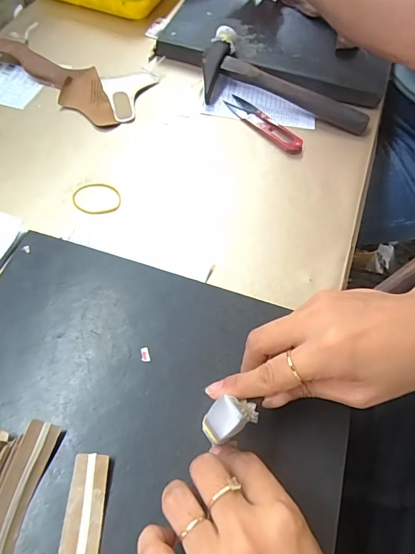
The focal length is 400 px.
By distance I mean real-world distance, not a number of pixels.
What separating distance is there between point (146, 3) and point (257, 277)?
44.2 centimetres

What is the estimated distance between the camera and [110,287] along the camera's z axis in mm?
338

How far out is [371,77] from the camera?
49.6 centimetres

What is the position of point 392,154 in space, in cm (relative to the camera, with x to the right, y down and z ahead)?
(28.3, -18.7, 60.7)

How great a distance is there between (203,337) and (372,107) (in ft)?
1.25

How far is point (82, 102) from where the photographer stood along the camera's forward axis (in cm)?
47.5

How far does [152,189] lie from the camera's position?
42.3cm

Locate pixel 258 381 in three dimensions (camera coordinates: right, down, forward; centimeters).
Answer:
(3.0, 6.2, 23.6)

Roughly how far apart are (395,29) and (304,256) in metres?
0.26

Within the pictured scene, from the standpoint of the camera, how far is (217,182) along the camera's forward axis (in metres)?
0.43

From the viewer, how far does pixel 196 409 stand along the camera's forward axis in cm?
29.3

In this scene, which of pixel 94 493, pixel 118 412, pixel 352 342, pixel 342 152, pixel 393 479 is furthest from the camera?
pixel 342 152

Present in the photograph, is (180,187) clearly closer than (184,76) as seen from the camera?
Yes

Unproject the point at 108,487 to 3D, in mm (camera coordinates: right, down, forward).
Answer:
(-66, 140, 265)

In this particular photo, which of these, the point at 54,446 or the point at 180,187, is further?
the point at 180,187

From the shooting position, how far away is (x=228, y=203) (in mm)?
416

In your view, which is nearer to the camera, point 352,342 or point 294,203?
point 352,342

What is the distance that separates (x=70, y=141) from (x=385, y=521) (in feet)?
1.67

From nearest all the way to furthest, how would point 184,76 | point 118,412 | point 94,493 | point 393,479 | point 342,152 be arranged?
1. point 94,493
2. point 118,412
3. point 393,479
4. point 342,152
5. point 184,76

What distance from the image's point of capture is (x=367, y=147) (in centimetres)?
47.3

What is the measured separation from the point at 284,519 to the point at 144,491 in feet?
0.36

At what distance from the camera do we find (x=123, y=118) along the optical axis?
0.47 metres

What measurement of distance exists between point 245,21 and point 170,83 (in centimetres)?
14.6
